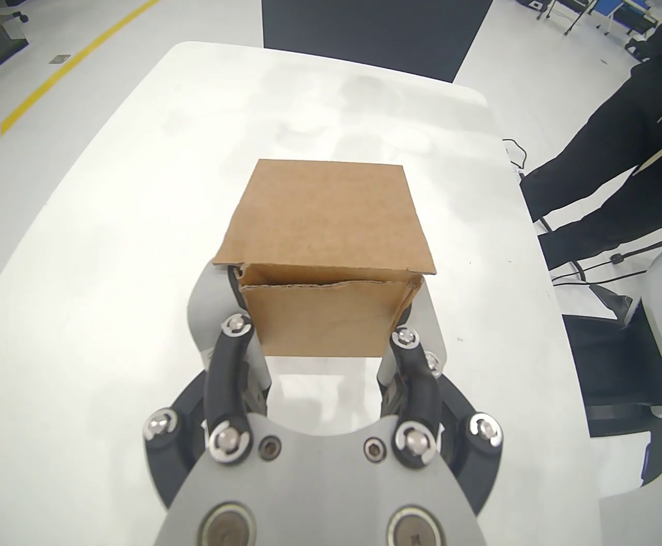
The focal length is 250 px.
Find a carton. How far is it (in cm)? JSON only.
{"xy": [326, 228], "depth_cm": 10.3}
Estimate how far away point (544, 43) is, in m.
2.82
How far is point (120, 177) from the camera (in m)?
0.28
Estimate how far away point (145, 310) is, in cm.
22.0
